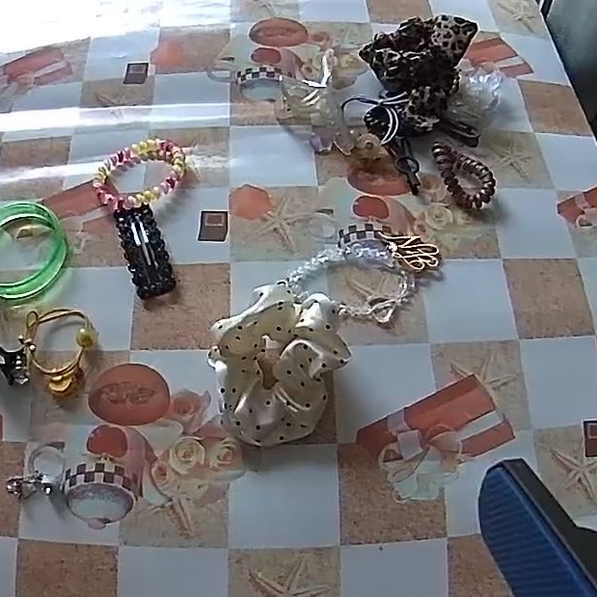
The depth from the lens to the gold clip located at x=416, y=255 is 40.4 centimetres.
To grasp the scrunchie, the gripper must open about 7.7 centimetres.
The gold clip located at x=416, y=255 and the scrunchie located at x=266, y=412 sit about 15.8 centimetres from each other.
